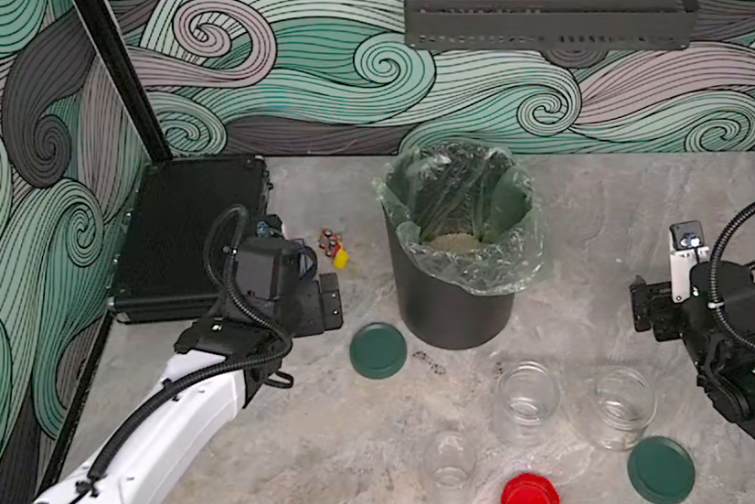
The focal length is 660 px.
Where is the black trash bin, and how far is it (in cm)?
(444, 313), 95.3 cm
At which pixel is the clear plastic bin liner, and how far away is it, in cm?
(468, 216), 100.9 cm
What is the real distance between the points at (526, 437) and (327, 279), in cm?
33.4
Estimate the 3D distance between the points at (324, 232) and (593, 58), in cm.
54.0
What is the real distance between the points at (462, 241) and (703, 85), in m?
0.52
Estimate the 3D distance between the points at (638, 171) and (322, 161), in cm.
58.7
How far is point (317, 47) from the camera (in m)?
1.11
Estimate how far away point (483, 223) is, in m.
1.01
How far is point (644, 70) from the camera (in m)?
1.15
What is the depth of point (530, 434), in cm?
86.6
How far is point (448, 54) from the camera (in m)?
1.10
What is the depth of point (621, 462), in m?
0.88
